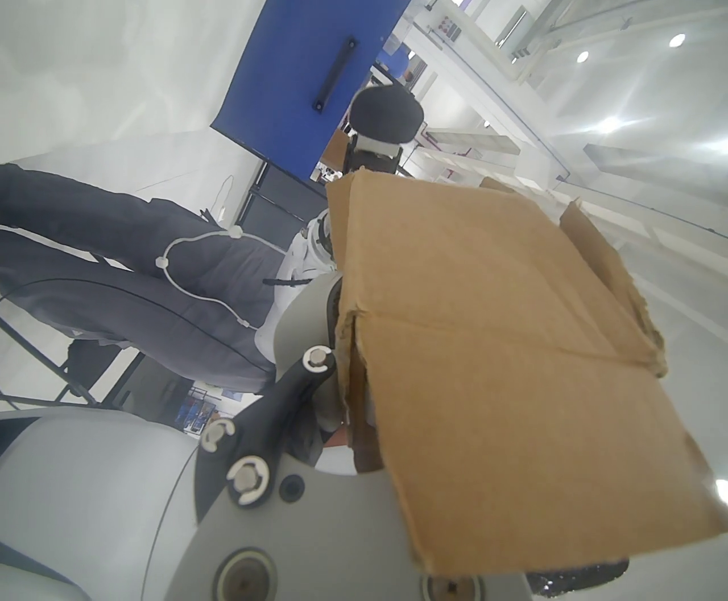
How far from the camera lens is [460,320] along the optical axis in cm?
7.5

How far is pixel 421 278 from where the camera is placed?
0.08 m

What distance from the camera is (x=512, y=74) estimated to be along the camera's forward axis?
442.3 cm

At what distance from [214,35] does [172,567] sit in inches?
24.35

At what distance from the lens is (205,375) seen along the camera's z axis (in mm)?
702

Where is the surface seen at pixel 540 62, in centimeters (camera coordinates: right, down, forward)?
(350.3, -444.3, 469.9)

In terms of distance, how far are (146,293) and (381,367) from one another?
2.581 ft

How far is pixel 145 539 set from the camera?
261 mm

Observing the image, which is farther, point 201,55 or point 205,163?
point 205,163

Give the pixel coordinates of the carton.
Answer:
(483, 341)

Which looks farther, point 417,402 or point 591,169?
point 591,169

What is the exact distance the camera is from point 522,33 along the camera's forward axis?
443.2 centimetres

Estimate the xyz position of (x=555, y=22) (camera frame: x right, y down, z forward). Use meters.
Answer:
(3.444, -4.738, 4.097)

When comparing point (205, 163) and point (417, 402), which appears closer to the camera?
point (417, 402)

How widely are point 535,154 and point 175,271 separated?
6618 mm

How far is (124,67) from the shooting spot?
22.0 cm

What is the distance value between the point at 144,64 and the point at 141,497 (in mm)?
450

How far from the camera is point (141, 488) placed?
0.948ft
